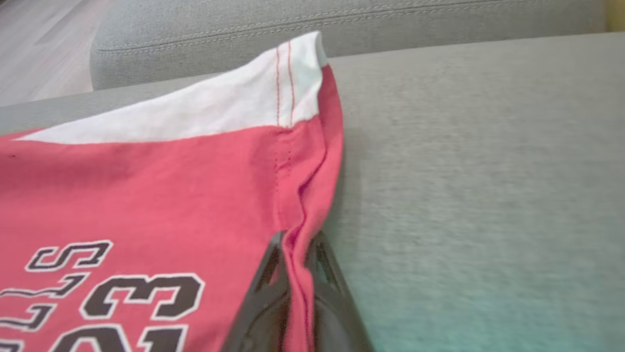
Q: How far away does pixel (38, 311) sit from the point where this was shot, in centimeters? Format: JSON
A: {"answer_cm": 9.0}
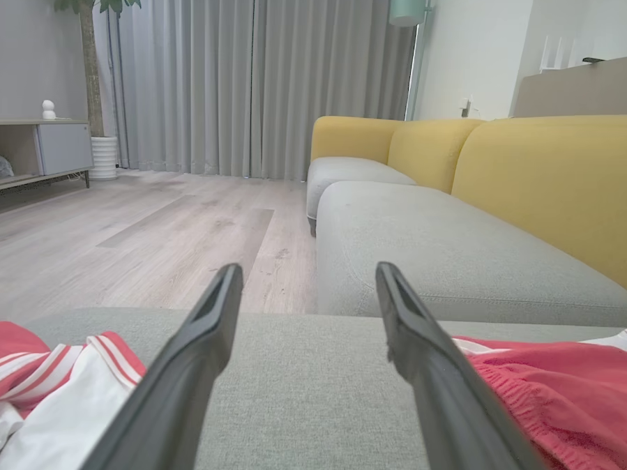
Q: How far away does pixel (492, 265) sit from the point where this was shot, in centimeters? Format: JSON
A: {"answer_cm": 65.2}
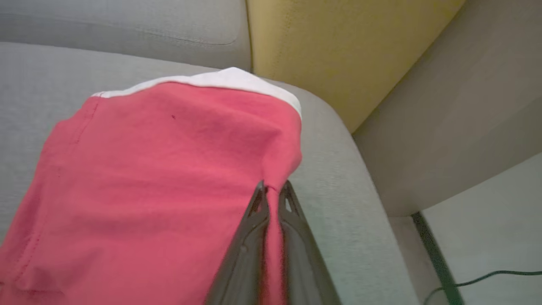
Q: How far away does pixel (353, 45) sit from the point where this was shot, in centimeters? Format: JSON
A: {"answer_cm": 35.5}
